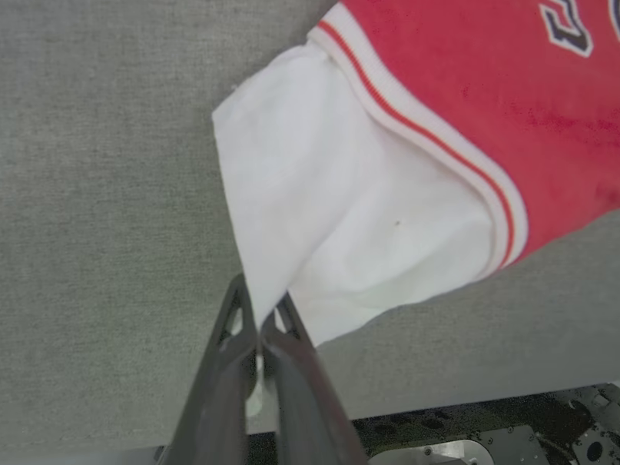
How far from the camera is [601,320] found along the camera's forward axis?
0.762 feet

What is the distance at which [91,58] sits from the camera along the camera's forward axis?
0.446 feet

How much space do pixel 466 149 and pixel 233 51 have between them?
4.18 inches

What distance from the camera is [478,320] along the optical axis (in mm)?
211

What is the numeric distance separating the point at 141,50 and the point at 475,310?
202 millimetres

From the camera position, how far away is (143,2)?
139mm

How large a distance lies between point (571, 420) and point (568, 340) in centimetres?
40.4

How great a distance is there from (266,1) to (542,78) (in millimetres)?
134

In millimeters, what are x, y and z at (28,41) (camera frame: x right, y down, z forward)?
(-107, -74, 128)

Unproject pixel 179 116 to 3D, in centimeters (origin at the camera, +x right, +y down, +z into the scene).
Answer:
(-5.4, -4.8, 14.9)

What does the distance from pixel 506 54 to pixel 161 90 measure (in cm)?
15.7

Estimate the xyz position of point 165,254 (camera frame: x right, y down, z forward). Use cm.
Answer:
(-6.2, 1.0, 15.7)

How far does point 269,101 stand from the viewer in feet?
0.473

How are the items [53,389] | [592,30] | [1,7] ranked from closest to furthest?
[1,7] < [53,389] < [592,30]

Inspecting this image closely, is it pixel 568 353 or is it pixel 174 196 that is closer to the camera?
pixel 174 196

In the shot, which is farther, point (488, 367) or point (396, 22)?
point (488, 367)

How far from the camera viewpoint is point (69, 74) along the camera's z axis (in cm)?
13.4

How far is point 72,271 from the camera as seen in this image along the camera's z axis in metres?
0.145

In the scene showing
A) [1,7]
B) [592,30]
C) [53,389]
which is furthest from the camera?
[592,30]

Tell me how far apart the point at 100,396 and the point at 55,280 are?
60mm

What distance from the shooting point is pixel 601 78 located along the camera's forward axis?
7.60 inches

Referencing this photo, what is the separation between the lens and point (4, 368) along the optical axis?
146 mm
